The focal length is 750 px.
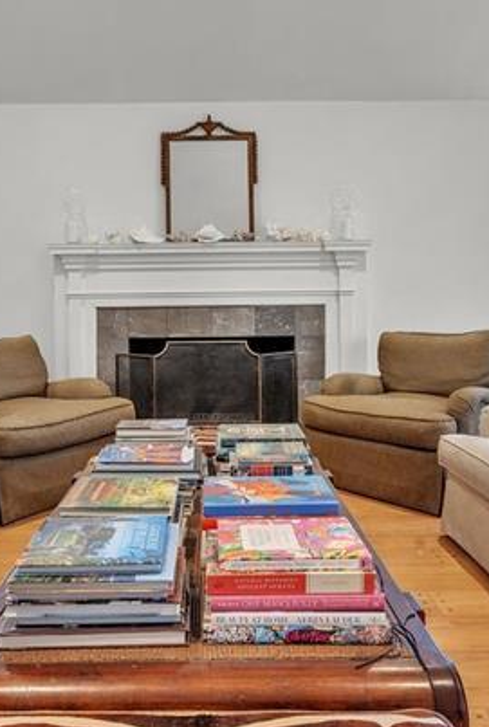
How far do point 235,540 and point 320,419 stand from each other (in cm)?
239

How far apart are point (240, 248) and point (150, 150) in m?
0.95

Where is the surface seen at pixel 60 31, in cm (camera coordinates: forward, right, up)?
(436, -114, 205)

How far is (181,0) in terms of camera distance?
422 centimetres

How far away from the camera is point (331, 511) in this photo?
176 cm

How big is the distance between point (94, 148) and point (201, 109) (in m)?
0.78

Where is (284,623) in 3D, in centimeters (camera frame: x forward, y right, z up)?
(134, 7, -44)

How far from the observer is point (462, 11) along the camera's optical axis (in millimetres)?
4356

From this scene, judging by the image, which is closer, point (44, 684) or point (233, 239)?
point (44, 684)

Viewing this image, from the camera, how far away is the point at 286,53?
181 inches

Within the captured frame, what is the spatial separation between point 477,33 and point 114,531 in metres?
4.16

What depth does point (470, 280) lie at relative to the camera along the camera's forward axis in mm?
5237

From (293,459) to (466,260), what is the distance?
3.44m

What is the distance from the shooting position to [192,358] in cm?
494

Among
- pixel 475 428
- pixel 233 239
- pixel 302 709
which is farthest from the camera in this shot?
pixel 233 239

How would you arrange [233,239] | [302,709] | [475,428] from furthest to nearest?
1. [233,239]
2. [475,428]
3. [302,709]

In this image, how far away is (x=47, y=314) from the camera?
5.06m

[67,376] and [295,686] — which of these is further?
[67,376]

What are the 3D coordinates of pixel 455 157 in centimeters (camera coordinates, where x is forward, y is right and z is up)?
(513, 146, 144)

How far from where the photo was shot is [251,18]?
435cm

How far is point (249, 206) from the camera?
502cm

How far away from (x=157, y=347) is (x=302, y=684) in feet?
12.8

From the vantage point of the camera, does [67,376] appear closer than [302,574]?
No
